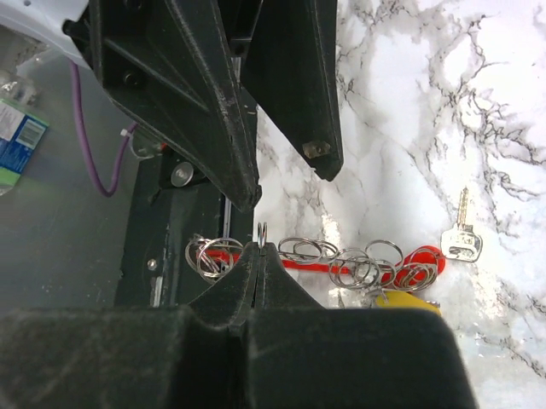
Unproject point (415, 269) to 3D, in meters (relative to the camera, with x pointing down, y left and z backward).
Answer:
(0.045, -0.099, -0.235)

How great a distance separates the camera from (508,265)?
0.22 metres

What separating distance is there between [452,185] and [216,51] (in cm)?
21.3

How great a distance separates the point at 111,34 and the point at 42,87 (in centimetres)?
64.5

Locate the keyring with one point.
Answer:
(262, 231)

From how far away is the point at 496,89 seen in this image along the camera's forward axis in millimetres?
260

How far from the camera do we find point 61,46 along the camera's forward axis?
0.29m

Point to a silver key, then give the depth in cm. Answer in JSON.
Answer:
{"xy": [461, 234], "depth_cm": 23.5}

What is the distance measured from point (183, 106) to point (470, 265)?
21.0 centimetres

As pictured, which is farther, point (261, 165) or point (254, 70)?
point (261, 165)

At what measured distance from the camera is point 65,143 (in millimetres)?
512

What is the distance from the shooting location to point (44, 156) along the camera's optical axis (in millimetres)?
526

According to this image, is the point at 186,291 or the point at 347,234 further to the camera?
the point at 186,291

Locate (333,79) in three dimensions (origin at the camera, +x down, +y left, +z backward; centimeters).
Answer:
(-5.2, -2.4, -13.6)

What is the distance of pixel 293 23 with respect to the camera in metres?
0.14

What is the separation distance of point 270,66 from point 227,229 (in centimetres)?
20.1

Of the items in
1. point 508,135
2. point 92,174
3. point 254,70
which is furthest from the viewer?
point 92,174

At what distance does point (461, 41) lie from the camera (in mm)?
288

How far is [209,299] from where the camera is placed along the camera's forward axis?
0.282ft
